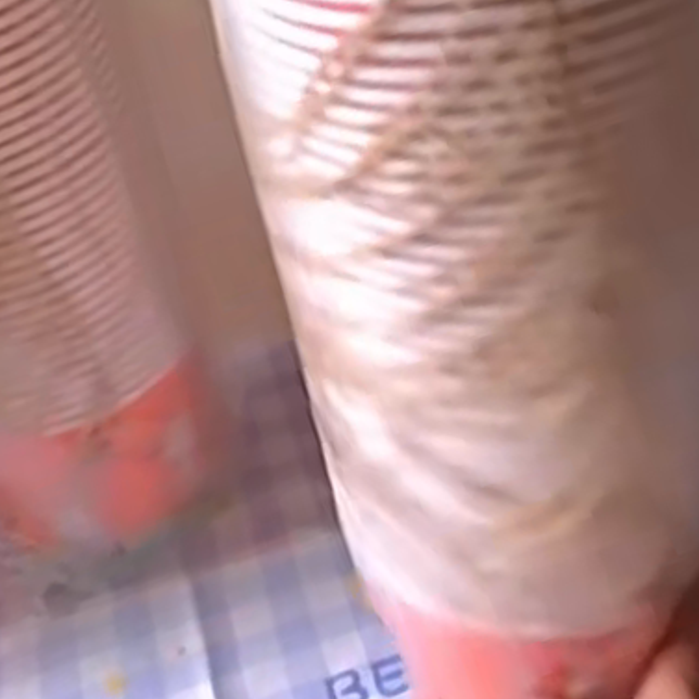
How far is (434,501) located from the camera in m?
0.433

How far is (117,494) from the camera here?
2.248 feet

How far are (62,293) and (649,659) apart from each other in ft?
1.035

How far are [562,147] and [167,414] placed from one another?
389 mm

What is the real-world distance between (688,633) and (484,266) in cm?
24.8

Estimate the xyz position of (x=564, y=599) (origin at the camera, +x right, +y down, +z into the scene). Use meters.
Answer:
(0.084, 0.096, 0.461)

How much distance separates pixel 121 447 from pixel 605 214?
0.388 meters

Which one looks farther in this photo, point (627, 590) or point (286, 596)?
point (286, 596)

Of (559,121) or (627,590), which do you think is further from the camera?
(627,590)

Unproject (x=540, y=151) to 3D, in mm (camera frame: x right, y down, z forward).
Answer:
(55, -57, 330)

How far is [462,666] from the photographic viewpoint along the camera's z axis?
0.514 m

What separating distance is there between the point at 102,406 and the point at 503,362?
0.999ft

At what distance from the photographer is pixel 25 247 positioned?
55.0cm

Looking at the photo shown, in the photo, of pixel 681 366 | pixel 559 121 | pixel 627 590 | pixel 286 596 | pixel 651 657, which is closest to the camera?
pixel 559 121

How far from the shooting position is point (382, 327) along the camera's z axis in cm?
39.4

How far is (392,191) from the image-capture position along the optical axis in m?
0.353

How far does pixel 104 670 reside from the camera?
0.670 meters

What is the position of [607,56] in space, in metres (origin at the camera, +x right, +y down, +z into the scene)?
(0.071, -0.080, 0.313)

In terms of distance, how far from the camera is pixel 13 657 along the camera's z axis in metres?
0.685

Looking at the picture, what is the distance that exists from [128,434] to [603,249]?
1.227 feet

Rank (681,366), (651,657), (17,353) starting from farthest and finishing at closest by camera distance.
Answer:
(17,353) → (651,657) → (681,366)

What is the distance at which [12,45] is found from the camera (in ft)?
1.611

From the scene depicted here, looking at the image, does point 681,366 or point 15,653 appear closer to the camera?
point 681,366
